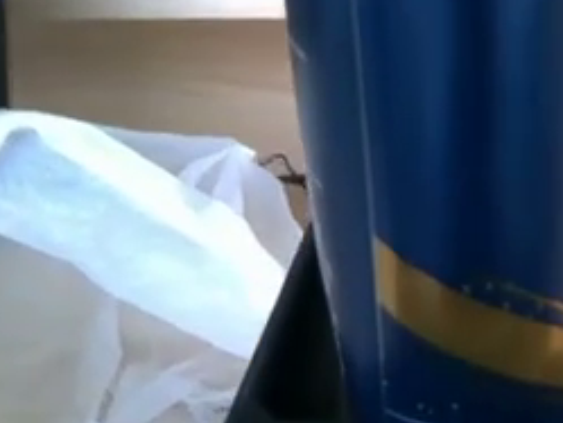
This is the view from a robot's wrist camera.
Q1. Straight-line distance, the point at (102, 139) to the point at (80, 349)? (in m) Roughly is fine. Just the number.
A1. 0.12

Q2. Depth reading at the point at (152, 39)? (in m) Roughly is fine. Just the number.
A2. 0.63

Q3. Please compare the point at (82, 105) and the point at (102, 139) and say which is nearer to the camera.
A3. point at (102, 139)

